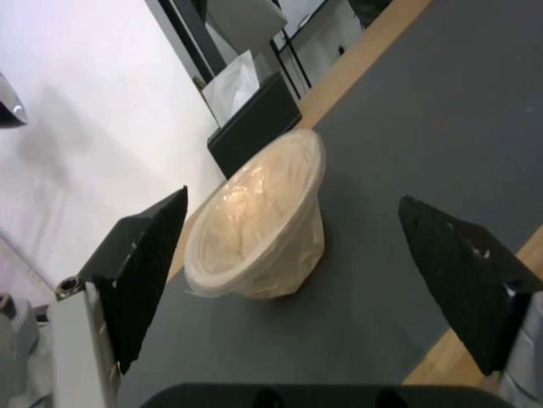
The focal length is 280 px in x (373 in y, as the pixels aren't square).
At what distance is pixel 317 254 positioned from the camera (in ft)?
0.765

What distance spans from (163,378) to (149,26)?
0.603 m

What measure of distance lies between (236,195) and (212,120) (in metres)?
0.426

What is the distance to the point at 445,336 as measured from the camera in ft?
0.474

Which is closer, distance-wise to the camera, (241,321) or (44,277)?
(241,321)

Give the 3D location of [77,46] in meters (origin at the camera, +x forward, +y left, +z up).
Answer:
(0.625, 0.444, 0.275)

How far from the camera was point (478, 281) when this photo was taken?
79 millimetres

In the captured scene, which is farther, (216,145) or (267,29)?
(267,29)

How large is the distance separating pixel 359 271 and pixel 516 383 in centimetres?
14.2

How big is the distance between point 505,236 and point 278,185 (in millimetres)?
201

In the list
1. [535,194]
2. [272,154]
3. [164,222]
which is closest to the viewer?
[164,222]

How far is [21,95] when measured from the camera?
2.032ft

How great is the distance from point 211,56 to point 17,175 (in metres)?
0.536

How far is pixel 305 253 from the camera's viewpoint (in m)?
0.216

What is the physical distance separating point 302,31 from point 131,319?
9.527ft

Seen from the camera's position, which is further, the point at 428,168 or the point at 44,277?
the point at 44,277

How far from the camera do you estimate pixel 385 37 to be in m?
0.576

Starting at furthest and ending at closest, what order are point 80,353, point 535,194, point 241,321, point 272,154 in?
point 272,154, point 241,321, point 535,194, point 80,353

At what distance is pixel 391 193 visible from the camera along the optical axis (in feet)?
0.794

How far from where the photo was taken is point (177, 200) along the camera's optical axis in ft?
0.389

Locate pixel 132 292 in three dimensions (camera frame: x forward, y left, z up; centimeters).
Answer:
(8.3, 4.2, -2.0)

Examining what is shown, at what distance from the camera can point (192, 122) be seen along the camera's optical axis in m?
0.706

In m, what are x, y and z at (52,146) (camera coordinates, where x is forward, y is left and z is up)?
(0.650, 0.522, 0.107)
